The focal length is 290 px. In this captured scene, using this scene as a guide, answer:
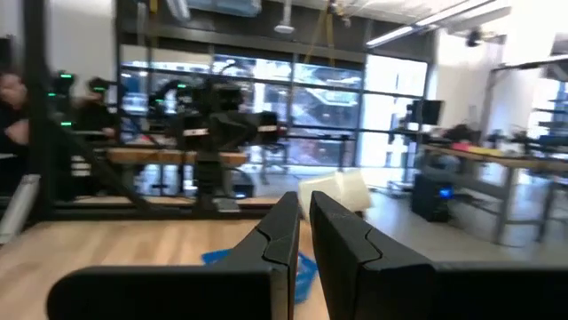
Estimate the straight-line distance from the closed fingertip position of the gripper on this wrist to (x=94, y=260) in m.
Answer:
0.55

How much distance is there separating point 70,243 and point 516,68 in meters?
4.57

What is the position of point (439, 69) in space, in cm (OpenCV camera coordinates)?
(232.9, -128.8, 423.8)

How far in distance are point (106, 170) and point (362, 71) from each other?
4457mm

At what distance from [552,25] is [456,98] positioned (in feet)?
4.45

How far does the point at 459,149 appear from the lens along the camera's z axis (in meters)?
3.23

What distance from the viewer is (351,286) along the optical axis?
64 mm

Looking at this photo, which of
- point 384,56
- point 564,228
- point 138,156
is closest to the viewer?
point 138,156

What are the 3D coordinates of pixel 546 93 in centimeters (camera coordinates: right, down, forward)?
(319.1, -76.2, 345.3)

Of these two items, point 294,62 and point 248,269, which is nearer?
point 248,269

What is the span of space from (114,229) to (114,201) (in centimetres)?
13.7

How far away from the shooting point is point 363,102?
4619 millimetres

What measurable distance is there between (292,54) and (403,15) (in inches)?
69.01

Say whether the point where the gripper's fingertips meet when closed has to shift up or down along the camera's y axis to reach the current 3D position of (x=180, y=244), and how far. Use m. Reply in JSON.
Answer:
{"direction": "down", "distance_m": 0.160}

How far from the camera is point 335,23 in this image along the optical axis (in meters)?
4.39

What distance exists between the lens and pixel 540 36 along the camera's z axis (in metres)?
3.71

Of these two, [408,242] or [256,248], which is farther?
[408,242]

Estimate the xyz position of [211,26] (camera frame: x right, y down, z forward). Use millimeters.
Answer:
(-992, -1838, 4047)

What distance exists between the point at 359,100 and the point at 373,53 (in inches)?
29.79

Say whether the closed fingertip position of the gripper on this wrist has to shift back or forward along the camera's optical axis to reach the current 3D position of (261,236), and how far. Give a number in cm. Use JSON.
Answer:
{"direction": "back", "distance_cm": 3.9}

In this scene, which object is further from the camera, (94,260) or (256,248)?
(94,260)

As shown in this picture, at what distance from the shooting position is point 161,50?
12.754ft

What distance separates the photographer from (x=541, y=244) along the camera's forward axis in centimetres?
280.4

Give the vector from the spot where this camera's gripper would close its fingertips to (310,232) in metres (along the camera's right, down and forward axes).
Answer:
(0.057, 0.163, 0.587)

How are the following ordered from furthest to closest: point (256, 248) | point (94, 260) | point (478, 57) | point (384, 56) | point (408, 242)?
point (384, 56) → point (478, 57) → point (408, 242) → point (94, 260) → point (256, 248)

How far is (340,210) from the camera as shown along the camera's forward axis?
88 millimetres

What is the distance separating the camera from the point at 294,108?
4.44 m
